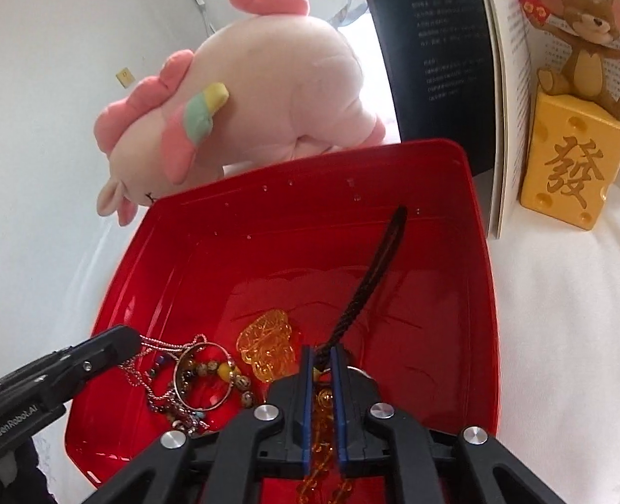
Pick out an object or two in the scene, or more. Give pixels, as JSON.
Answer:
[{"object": "black cord", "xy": [368, 275]}]

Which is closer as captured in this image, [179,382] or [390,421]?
[390,421]

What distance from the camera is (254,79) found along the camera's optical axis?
0.209m

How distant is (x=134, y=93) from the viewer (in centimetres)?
21.8

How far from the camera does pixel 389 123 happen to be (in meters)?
0.283

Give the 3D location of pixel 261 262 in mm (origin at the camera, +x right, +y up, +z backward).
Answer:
(-39, -8, -242)

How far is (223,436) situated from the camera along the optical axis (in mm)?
65

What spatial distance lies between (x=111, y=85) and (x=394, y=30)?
4.684ft

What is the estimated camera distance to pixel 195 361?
199 millimetres

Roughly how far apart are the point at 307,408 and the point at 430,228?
0.513 ft

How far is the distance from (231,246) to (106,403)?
0.177m

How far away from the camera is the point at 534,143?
0.142 metres

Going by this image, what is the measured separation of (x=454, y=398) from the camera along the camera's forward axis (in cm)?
13.1

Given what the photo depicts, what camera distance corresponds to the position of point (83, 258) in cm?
43.9

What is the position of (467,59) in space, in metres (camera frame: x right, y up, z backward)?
(0.093, 0.119, -0.136)

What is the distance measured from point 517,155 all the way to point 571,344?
0.115 meters

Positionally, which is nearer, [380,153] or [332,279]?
[380,153]

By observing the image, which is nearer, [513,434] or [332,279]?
[513,434]
